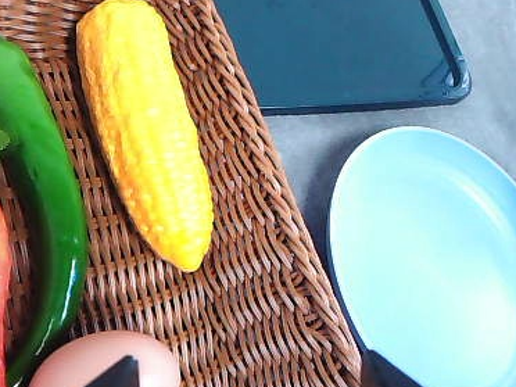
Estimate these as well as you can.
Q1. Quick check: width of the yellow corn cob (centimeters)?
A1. 4.4 centimeters.

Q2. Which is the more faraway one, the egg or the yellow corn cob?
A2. The yellow corn cob.

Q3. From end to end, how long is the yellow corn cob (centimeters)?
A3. 13.6 centimeters.

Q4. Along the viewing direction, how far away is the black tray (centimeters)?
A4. 47.2 centimeters.

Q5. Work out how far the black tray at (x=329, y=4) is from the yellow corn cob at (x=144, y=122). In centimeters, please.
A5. 24.2 centimeters.

